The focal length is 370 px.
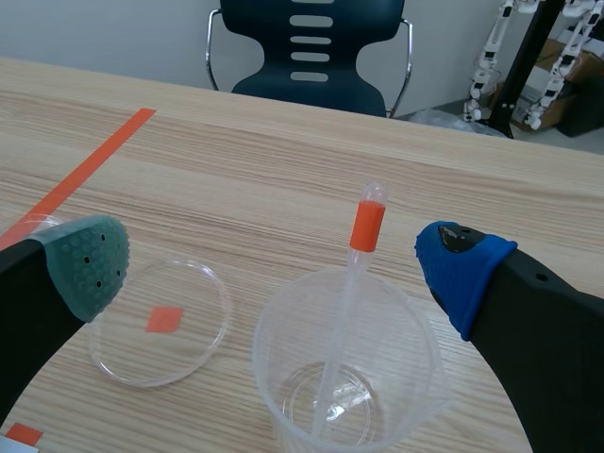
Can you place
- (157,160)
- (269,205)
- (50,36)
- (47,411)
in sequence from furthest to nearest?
1. (50,36)
2. (157,160)
3. (269,205)
4. (47,411)

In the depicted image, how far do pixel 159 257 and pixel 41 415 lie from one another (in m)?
0.122

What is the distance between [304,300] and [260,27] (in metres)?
0.873

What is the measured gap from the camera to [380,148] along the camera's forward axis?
392 millimetres

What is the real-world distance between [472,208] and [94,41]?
101.2 cm

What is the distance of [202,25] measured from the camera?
0.993 metres

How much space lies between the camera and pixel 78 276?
90 mm

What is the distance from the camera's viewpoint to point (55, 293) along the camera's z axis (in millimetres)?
84

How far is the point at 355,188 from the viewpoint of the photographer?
350 millimetres

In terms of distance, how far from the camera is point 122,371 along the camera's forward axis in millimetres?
229

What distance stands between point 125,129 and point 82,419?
0.974ft

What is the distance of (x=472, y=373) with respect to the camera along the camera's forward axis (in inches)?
9.33

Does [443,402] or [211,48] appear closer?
[443,402]

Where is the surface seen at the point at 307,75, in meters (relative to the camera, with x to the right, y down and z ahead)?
(-0.002, -0.431, 1.067)

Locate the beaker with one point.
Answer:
(282, 415)

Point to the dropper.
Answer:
[367, 226]

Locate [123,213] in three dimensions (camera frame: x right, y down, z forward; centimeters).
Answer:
(-16.1, -0.9, 31.9)

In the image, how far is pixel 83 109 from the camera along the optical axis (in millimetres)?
428

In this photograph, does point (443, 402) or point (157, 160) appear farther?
point (157, 160)
